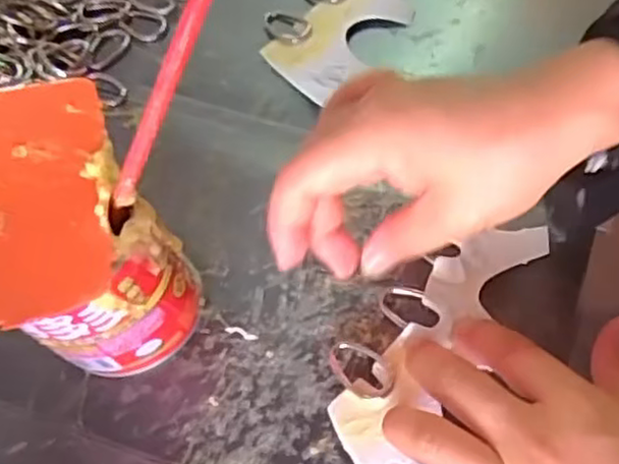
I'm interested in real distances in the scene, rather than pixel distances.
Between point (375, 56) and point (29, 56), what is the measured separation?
0.19 metres

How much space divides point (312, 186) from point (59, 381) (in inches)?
6.03

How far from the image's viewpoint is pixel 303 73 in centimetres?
39.5

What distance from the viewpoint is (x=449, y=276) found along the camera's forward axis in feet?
1.03

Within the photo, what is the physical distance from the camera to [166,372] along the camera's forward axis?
1.083ft

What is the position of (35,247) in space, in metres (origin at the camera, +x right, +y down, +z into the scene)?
(-0.094, 0.007, 0.288)

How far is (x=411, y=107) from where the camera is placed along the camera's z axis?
0.26 meters

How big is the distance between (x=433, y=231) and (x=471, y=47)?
0.17 m

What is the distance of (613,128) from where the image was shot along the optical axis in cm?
24.0

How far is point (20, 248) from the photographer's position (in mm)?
289

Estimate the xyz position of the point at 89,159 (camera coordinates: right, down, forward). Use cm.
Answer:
(-8.0, -2.7, 30.4)

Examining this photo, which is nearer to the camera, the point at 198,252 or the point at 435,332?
the point at 435,332

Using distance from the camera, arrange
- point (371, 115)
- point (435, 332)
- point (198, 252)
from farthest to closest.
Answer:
point (198, 252)
point (435, 332)
point (371, 115)

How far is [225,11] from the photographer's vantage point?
1.444ft

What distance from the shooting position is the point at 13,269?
0.28m

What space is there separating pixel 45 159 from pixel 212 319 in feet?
0.30

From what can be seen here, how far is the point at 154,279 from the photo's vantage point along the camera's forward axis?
0.977 ft

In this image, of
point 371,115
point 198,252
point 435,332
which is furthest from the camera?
point 198,252

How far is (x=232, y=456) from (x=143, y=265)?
86mm

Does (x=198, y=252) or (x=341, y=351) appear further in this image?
(x=198, y=252)

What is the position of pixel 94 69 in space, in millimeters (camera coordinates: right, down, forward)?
(-111, -88, 436)

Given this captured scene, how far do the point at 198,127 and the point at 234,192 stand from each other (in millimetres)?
47
